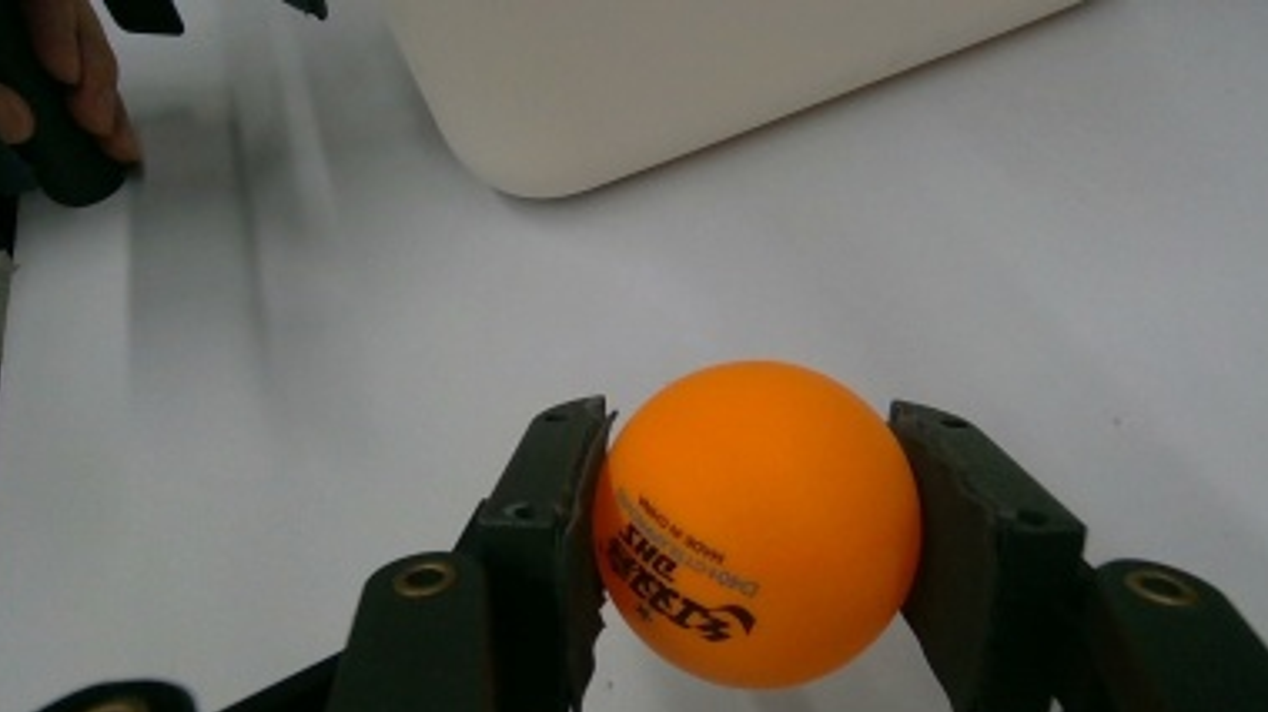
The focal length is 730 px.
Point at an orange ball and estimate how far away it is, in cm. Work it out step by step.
Position in the image: (757, 513)
Edge pixels: (756, 362), (756, 686)
Apparent size = 686 - 362 = 324 px
Real size ≈ 3.7 cm
Depth = focal length × real size / apparent size = 730 × 3.7 / 324 = 8.3 cm
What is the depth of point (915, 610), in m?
0.087
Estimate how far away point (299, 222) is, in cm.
23.8
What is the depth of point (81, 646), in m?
0.166
